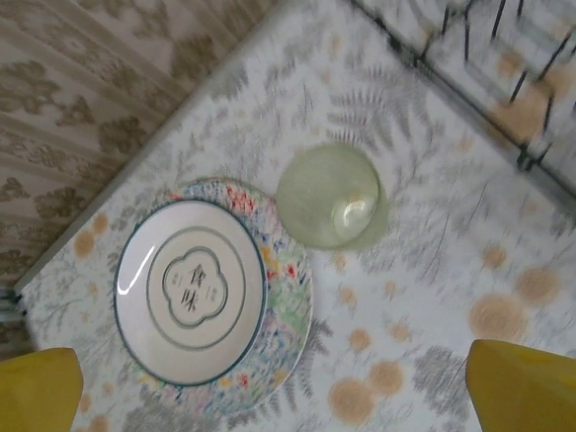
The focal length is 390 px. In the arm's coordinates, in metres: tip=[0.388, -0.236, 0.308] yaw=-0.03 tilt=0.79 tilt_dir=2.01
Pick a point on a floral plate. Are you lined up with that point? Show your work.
Floral plate: at (288, 299)
Spot straight below the gripper: (403, 326)
Gap right in the picture ≈ -0.105 m
Gap up in the picture ≈ 0.028 m
Picture right, in the arm's axes = (cos(yaw), sin(yaw)) = (cos(-0.03), sin(-0.03)) = (1.000, -0.030)
Picture up, in the arm's axes = (-sin(yaw), cos(yaw)) = (0.030, 1.000)
Move = gap right × picture right + gap up × picture up = -0.105 × (1.000, -0.030) + 0.028 × (0.030, 1.000) = (-0.104, 0.031) m
Target = tip + move = (0.388, -0.236) + (-0.104, 0.031) = (0.284, -0.205) m
Length of the move = √((-0.104)² + 0.031²) = 0.109 m
Lined up (within 0.02 m)? 0.109 ≥ 0.02, so no
